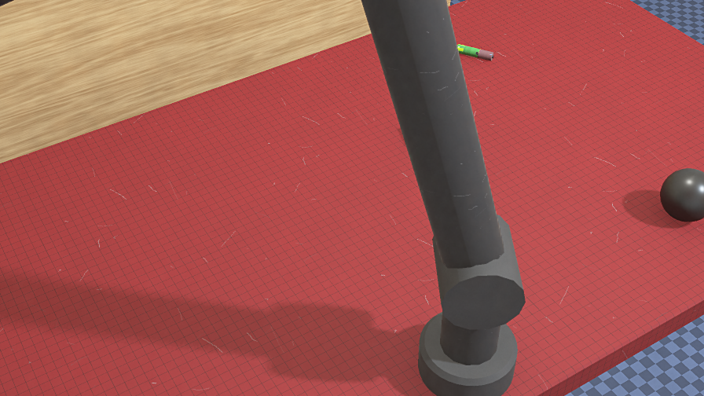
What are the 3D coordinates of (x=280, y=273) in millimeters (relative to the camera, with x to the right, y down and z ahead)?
(-65, 69, 825)

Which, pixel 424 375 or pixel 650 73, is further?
pixel 650 73

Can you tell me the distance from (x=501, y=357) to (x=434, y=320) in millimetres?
63

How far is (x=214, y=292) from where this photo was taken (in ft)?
2.652

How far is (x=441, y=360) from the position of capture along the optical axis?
708 mm

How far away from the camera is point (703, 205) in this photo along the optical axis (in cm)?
83.3

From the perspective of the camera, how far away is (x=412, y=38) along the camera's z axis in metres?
0.497

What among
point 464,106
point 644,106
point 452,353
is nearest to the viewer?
point 464,106

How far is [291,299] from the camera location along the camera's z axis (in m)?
0.801

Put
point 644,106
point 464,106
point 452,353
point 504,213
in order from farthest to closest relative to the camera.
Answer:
point 644,106, point 504,213, point 452,353, point 464,106

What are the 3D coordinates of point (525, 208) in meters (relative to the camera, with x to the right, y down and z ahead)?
(0.170, 0.010, 0.882)

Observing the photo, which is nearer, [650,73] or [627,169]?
[627,169]

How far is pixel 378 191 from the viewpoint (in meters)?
0.903

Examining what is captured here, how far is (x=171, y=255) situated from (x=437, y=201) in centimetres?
34.4

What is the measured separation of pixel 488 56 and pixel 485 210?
0.500 metres

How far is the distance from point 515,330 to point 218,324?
10.08 inches

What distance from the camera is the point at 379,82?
3.407 feet

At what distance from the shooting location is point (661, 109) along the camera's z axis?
994mm

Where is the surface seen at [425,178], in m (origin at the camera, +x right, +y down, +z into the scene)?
(0.047, -0.012, 0.577)

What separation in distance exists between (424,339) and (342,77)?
417 millimetres

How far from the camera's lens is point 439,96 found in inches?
20.71

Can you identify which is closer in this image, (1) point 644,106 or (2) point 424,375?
(2) point 424,375

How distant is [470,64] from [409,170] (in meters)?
0.204
